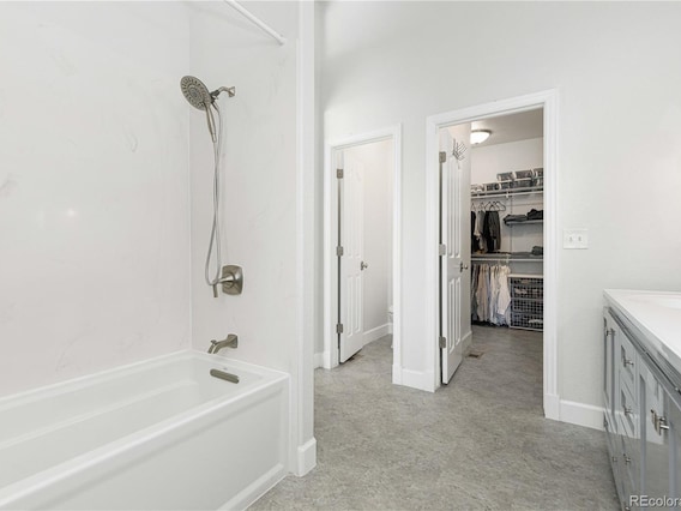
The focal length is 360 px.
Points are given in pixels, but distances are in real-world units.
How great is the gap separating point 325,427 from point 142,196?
178cm

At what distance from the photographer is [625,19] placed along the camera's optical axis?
218cm

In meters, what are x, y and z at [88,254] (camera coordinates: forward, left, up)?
(1.72, 1.26, 0.00)

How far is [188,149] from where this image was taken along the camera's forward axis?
219cm

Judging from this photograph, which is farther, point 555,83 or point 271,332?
point 555,83

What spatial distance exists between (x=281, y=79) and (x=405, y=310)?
77.4 inches

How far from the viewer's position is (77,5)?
1.67 m

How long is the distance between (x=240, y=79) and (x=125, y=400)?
1812 millimetres

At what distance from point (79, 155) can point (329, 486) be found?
1998 mm

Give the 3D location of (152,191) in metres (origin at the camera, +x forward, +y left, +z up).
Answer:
(2.00, 1.09, 0.37)

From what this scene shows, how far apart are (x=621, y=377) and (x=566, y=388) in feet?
3.15

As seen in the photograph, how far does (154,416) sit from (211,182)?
1335 millimetres

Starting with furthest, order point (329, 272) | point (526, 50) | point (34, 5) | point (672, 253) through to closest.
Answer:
point (329, 272)
point (526, 50)
point (672, 253)
point (34, 5)

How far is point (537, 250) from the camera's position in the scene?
205 inches

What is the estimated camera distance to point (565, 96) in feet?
7.67

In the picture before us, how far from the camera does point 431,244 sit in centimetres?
285

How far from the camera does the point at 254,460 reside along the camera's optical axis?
158 centimetres

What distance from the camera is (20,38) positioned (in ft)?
4.87

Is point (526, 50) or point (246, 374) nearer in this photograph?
point (246, 374)

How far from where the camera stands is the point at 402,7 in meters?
2.94

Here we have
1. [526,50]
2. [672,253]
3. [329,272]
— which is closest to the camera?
[672,253]

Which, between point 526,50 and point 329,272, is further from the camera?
point 329,272

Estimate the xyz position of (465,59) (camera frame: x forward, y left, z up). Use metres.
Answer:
(2.70, -0.93, 1.46)
